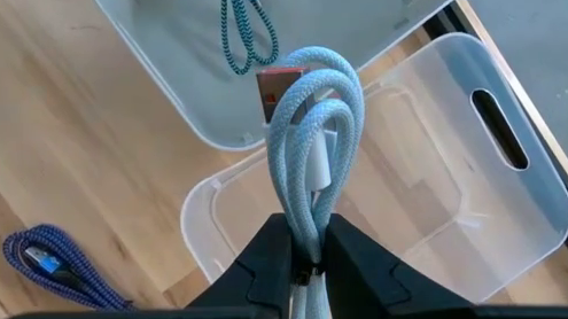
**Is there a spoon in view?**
no

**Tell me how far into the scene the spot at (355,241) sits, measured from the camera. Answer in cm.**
around 8.5 centimeters

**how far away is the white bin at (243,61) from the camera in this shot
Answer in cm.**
around 26.7 centimeters

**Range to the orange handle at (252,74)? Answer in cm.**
no orange handle visible

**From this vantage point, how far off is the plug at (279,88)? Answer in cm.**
around 8.6 centimeters

